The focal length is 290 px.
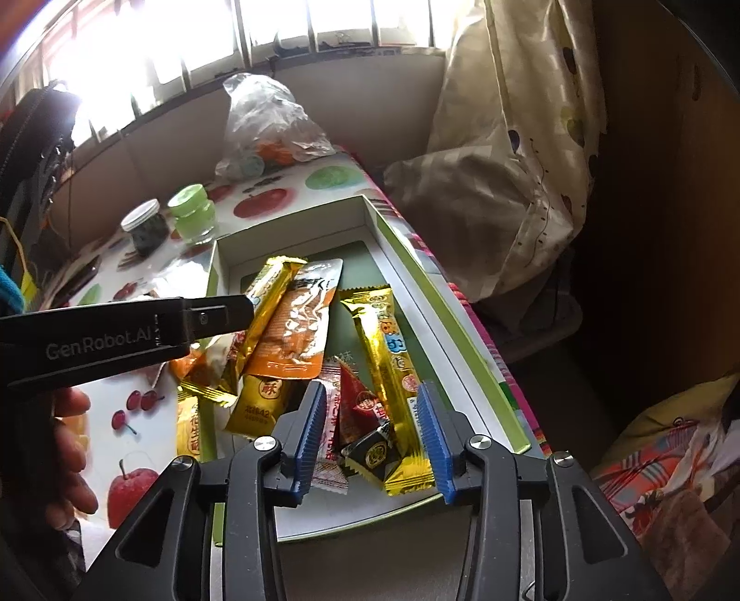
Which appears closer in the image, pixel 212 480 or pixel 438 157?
pixel 212 480

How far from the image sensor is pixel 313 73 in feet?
1.406

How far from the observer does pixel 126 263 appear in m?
0.321

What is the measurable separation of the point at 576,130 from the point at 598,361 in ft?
2.068

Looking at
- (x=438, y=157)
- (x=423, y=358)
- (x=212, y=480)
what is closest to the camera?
(x=212, y=480)

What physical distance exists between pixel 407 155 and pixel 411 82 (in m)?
0.186

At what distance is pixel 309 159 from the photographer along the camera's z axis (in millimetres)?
417

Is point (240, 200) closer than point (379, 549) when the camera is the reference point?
No

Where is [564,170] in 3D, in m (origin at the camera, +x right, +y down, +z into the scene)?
(0.341, -0.253, 0.364)

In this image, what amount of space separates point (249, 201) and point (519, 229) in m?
0.459

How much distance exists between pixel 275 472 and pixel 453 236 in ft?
1.750

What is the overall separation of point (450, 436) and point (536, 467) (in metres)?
0.031

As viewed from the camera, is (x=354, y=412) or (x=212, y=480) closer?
(x=212, y=480)

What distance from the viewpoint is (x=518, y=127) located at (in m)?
0.358

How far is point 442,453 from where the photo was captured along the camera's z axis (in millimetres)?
78

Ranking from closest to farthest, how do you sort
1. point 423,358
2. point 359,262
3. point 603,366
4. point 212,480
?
1. point 212,480
2. point 423,358
3. point 359,262
4. point 603,366

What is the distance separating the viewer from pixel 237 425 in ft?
0.448

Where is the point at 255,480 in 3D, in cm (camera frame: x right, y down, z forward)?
(-3.0, 4.4, 6.2)

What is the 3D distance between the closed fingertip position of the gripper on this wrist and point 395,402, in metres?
0.013

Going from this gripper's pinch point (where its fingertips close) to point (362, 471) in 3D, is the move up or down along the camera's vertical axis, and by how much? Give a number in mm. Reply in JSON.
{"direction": "down", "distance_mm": 32}

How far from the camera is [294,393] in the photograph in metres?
0.154

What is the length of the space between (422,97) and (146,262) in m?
0.642

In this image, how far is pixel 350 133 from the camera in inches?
21.30

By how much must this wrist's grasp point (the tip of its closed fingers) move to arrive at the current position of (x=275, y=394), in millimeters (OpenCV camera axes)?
(-52, 7, 16)

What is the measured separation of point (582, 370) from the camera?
0.707 m

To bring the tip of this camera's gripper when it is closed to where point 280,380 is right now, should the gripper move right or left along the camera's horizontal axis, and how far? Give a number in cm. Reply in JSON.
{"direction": "left", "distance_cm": 5.1}

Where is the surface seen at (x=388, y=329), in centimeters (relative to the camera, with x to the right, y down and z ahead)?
(1.1, 0.9, 16.2)
